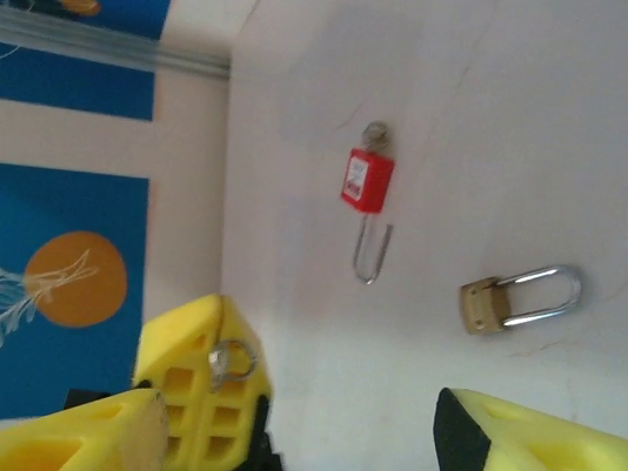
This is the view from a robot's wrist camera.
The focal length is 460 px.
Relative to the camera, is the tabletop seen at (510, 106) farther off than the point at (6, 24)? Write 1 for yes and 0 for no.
0

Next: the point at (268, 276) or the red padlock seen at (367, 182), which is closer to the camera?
the red padlock seen at (367, 182)

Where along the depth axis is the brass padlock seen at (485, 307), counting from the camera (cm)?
about 26 cm

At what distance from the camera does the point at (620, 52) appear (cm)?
about 22 cm

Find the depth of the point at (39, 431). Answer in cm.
about 7 cm

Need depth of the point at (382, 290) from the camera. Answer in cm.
about 37 cm

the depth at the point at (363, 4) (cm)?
about 43 cm

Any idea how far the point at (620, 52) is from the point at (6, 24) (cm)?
about 88 cm

